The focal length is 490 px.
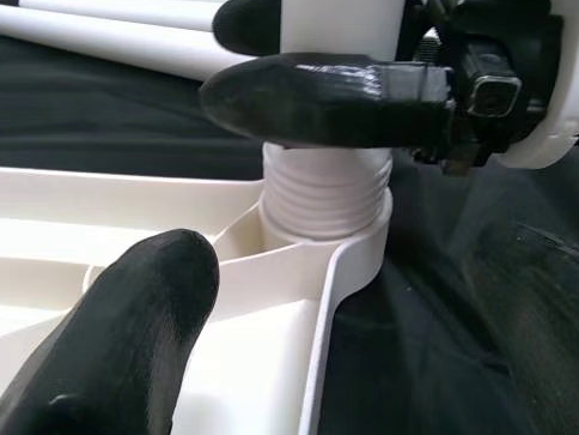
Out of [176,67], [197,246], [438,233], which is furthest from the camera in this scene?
[176,67]

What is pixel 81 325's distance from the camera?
0.206 feet

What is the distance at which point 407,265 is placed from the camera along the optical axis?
0.634 ft

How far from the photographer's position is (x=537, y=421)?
74mm

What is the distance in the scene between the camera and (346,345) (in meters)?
0.170

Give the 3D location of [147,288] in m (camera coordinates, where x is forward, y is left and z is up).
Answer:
(0.073, 0.021, -0.010)

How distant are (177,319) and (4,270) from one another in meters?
0.145

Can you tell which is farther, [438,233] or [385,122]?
[438,233]

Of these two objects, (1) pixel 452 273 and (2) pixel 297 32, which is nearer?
(2) pixel 297 32

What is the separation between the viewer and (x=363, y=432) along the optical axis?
147 mm

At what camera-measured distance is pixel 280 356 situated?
0.531ft

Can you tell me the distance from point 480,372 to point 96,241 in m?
0.167

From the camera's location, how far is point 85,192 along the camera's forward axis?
0.225 metres

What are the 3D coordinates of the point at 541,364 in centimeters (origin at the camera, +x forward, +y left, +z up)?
(7.3, -3.8, -2.2)

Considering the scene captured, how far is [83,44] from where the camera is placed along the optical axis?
0.365 m

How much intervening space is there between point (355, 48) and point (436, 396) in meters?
0.109

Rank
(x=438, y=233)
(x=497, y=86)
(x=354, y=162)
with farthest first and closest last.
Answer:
(x=438, y=233), (x=354, y=162), (x=497, y=86)

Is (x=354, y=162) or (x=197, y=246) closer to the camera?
(x=197, y=246)

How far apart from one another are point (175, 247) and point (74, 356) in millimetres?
32

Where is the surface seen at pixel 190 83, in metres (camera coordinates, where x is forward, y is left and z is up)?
(0.331, 0.065, 0.090)

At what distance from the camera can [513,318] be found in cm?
8.2

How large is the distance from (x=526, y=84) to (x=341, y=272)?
8.3cm

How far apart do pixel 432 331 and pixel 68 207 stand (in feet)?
0.558
